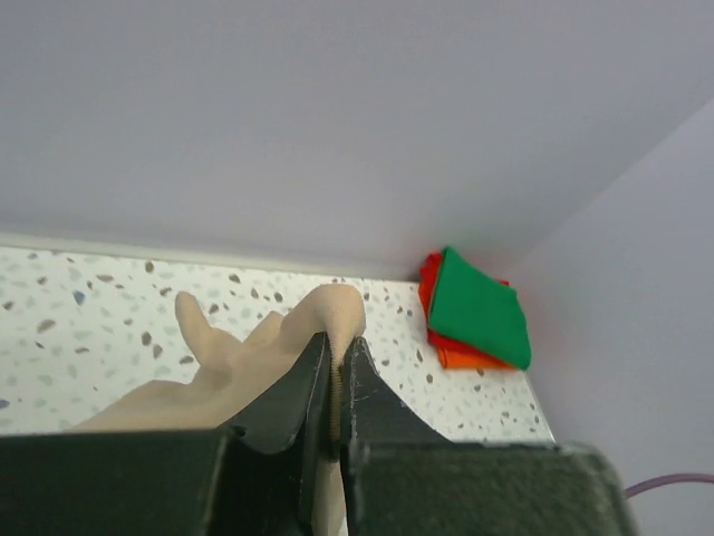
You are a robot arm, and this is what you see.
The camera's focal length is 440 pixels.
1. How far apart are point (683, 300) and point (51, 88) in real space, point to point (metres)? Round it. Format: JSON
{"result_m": 0.94}
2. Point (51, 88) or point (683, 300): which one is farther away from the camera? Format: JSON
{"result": "point (683, 300)"}
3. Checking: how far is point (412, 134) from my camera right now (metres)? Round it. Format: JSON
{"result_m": 0.62}
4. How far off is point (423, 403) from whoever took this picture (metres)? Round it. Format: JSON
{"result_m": 0.75}
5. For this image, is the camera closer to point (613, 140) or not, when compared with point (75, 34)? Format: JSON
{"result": false}
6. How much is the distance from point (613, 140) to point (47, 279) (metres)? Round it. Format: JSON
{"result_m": 0.90}
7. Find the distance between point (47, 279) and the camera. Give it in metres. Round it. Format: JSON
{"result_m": 0.57}
